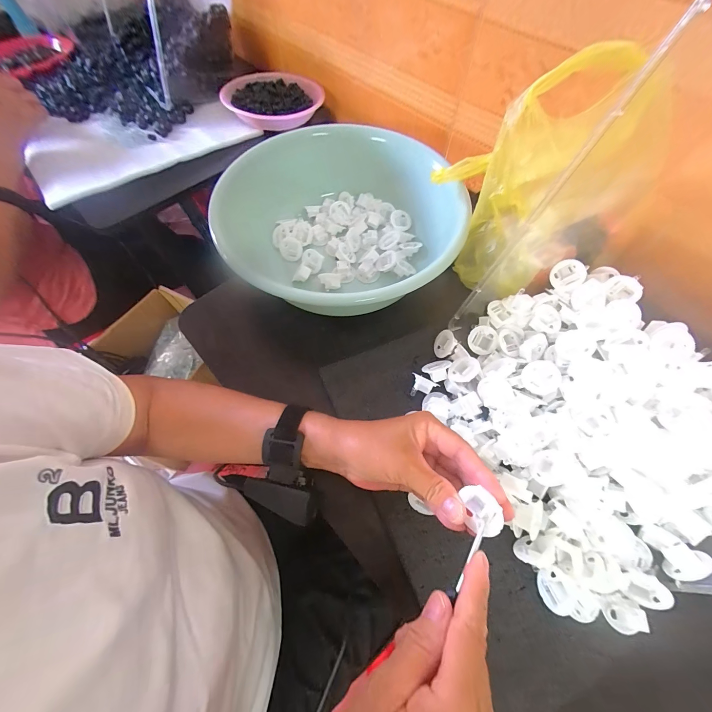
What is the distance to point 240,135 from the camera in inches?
22.63

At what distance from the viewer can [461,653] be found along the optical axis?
0.159 m

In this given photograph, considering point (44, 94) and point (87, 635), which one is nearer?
point (87, 635)

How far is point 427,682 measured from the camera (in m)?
0.157

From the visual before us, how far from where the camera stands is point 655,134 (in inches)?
9.97

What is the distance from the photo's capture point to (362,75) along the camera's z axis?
624 millimetres

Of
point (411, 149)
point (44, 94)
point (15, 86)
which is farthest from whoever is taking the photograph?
point (44, 94)

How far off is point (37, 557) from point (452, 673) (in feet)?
0.759

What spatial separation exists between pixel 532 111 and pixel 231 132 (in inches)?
21.79

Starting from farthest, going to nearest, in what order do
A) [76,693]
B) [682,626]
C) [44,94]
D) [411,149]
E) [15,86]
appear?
[44,94], [15,86], [411,149], [682,626], [76,693]

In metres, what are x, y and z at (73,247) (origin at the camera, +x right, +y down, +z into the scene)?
(-0.536, -0.205, 0.574)

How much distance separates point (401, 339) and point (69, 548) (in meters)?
0.326

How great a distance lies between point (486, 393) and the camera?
310 millimetres

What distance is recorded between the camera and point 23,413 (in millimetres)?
198

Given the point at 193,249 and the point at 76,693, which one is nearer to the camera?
the point at 76,693

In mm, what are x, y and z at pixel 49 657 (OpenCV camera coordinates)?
(-161, 158, 159)

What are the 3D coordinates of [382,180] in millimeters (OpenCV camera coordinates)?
(43, -287, 495)

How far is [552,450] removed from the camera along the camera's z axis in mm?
280

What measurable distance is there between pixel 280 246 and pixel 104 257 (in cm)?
42.9

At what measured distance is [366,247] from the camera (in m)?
0.448

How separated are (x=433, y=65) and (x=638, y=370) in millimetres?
496

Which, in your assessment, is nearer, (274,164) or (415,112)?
(274,164)

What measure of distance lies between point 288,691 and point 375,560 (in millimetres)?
213
